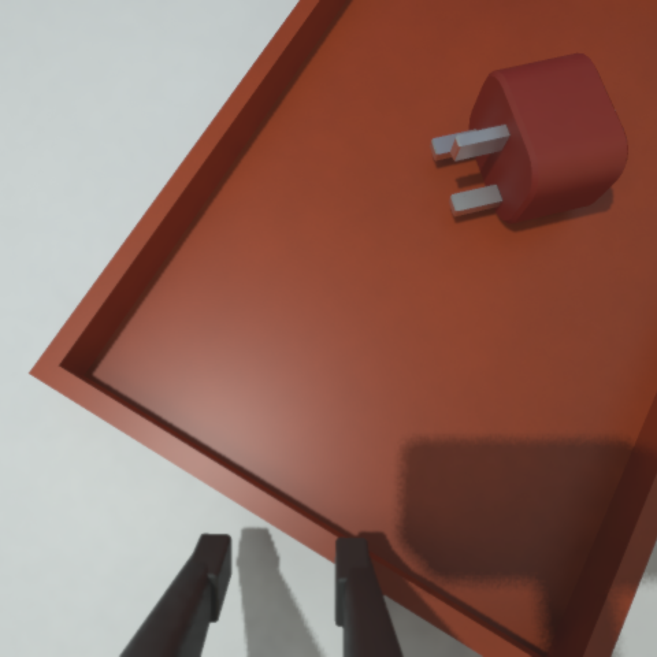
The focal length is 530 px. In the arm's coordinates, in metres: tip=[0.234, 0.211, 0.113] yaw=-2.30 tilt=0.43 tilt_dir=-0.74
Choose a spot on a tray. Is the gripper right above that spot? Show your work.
Tray: at (435, 323)
Going straight down, the gripper lands at: (289, 542)
Error right in the picture ≈ 0.046 m
Error up in the picture ≈ 0.070 m
Picture right, in the arm's axes = (cos(yaw), sin(yaw)) = (cos(-2.30), sin(-2.30)) = (-0.666, -0.746)
Picture up, in the arm's axes = (-sin(yaw), cos(yaw)) = (0.746, -0.666)
Move = error right × picture right + error up × picture up = 0.046 × (-0.666, -0.746) + 0.070 × (0.746, -0.666) = (0.022, -0.081) m
New position = tip + move = (0.234, 0.211) + (0.022, -0.081) = (0.256, 0.130) m
Length of the move = √(0.022² + (-0.081)²) = 0.084 m
Lined up (within 0.02 m)? 0.084 ≥ 0.02, so no
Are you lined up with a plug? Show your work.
Plug: at (539, 140)
Going straight down, the gripper lands at: (289, 542)
Error right in the picture ≈ 0.070 m
Error up in the picture ≈ 0.116 m
Picture right, in the arm's axes = (cos(yaw), sin(yaw)) = (cos(-2.30), sin(-2.30)) = (-0.666, -0.746)
Picture up, in the arm's axes = (-sin(yaw), cos(yaw)) = (0.746, -0.666)
Move = error right × picture right + error up × picture up = 0.070 × (-0.666, -0.746) + 0.116 × (0.746, -0.666) = (0.040, -0.129) m
New position = tip + move = (0.234, 0.211) + (0.040, -0.129) = (0.274, 0.082) m
Length of the move = √(0.040² + (-0.129)²) = 0.135 m
Lined up (within 0.02 m)? 0.135 ≥ 0.02, so no
